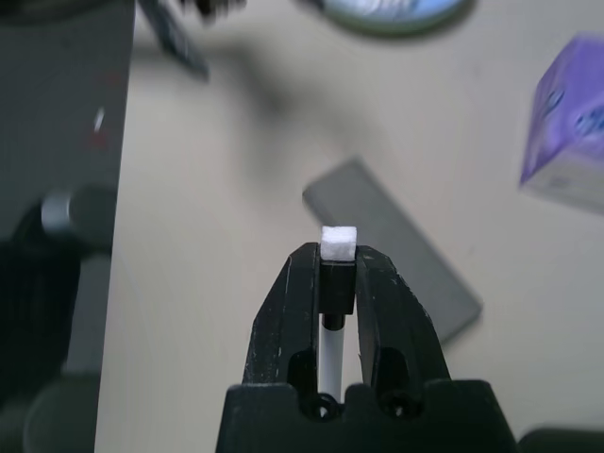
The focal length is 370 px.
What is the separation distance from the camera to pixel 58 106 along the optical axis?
1.056 metres

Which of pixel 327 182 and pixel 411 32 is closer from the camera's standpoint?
pixel 327 182

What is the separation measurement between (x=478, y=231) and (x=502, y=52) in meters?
0.207

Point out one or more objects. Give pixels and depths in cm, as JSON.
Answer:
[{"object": "white pen", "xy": [339, 243], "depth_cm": 12.0}]

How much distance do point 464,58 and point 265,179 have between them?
0.243 meters

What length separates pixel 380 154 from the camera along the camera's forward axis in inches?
13.09

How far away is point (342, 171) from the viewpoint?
0.298 meters

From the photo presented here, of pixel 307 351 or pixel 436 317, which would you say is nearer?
pixel 307 351

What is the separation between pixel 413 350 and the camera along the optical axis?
79mm

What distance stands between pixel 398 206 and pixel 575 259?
143 millimetres

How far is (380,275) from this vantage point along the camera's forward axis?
0.345 ft

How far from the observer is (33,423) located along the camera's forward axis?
1.156ft

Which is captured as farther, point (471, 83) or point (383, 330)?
point (471, 83)

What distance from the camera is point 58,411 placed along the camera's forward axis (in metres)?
0.363

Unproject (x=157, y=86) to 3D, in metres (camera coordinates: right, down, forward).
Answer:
(-0.141, -0.139, 0.367)

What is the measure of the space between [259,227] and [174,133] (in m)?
0.126

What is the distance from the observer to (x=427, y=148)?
1.099ft

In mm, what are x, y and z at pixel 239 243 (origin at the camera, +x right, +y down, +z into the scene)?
(-49, 14, 301)
